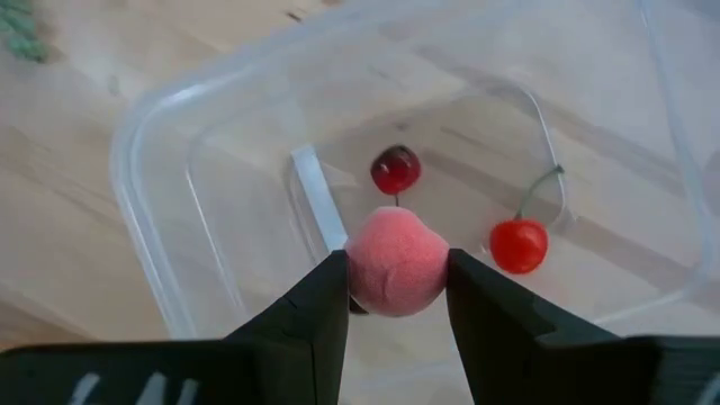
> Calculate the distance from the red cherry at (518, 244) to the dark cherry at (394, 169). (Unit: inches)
2.6
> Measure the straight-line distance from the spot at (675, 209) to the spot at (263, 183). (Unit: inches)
7.9
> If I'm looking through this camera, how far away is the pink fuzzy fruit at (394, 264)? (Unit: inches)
3.8
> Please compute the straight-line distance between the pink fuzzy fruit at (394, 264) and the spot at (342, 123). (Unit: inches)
4.1
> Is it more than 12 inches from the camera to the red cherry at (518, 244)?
No
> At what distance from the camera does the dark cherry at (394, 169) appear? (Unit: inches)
6.8
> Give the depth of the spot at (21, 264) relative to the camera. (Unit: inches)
8.2
